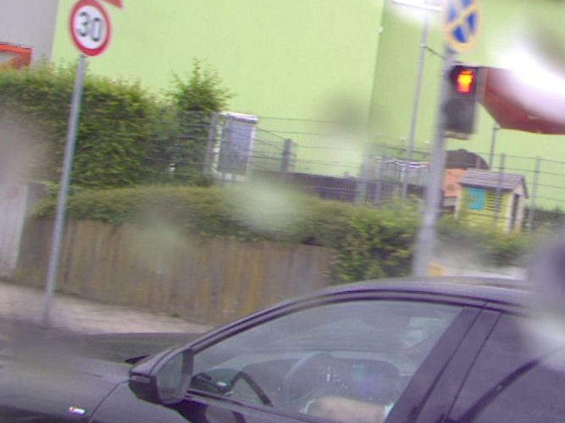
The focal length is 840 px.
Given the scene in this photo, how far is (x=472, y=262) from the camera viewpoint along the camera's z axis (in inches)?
374

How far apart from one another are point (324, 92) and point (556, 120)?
8728mm

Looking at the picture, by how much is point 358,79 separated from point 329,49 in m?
1.14

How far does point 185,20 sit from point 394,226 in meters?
16.3

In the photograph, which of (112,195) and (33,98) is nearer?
(112,195)

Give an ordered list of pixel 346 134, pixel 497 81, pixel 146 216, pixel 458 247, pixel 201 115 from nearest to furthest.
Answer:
1. pixel 458 247
2. pixel 146 216
3. pixel 201 115
4. pixel 497 81
5. pixel 346 134

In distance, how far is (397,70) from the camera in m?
27.5

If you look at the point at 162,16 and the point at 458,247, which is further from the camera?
the point at 162,16

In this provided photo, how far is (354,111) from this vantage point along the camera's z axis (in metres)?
24.8

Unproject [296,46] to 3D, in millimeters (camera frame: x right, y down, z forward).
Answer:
(507, -4570, 24892)

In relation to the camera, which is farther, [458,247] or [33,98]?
[33,98]

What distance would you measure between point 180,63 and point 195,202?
1360 cm

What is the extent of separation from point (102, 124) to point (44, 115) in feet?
3.54

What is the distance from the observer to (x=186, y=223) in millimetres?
11799

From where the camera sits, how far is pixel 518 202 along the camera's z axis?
49.5 feet

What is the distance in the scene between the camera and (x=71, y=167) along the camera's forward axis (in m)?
14.7

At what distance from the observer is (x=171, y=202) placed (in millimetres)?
12127

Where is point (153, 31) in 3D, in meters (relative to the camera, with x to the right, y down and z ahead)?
(-3.35, -4.76, 24.98)

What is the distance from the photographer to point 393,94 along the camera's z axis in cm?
2747

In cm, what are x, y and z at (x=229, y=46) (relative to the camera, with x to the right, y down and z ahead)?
(-135, -445, 2493)

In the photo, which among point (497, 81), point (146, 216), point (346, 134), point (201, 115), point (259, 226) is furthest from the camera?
point (346, 134)

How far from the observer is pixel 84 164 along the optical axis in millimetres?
14516

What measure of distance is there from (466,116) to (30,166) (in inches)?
389
